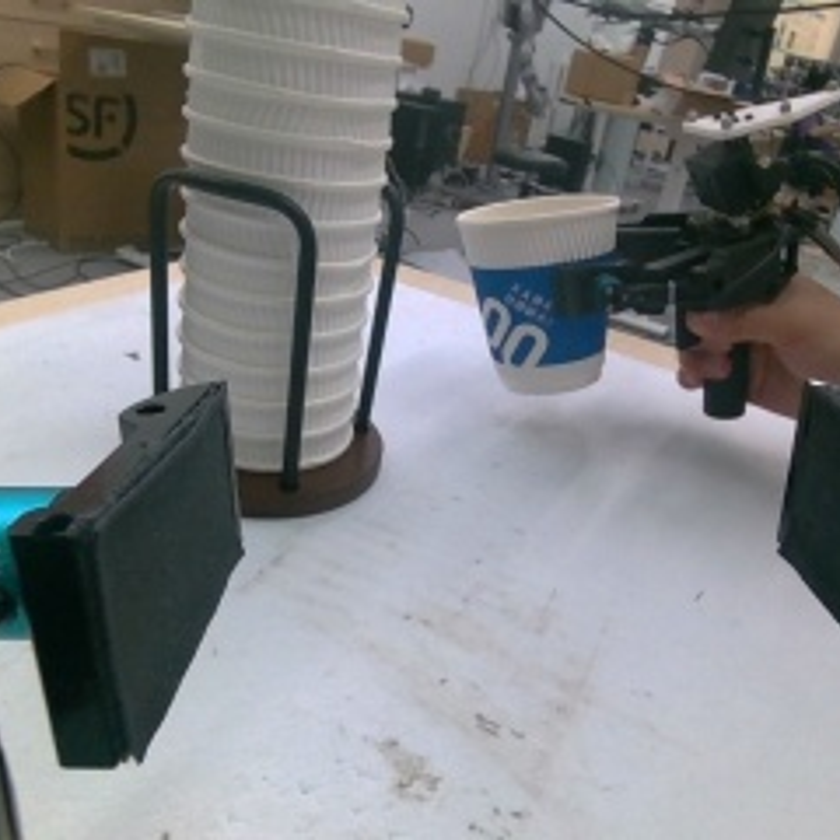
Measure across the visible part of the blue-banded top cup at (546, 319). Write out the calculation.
Real size ≈ 10.2 cm
Opposite edges: (537, 197), (552, 389)
Size in the image = √((552 - 537)² + (389 - 197)²) = 193 px
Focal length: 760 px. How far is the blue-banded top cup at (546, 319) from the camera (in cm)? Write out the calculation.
Distance = focal length × real size / size in the image = 760 × 10.2 / 193 = 40.2 cm
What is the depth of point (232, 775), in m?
0.204
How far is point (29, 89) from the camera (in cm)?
226.7
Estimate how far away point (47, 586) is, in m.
0.067
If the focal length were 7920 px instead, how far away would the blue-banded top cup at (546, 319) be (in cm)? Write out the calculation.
Distance = focal length × real size / size in the image = 7920 × 10.2 / 193 = 418.6 cm
